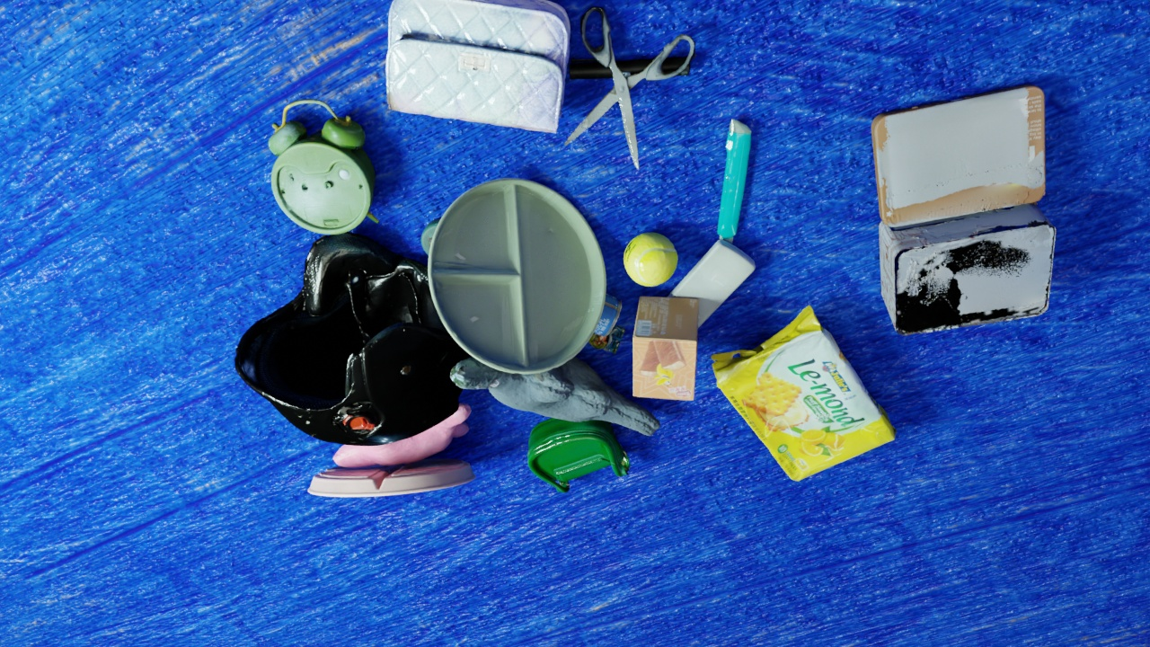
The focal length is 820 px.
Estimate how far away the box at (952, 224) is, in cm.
94.1
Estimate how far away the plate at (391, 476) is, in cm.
115.3
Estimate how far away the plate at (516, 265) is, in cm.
96.5
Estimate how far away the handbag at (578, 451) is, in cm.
118.7
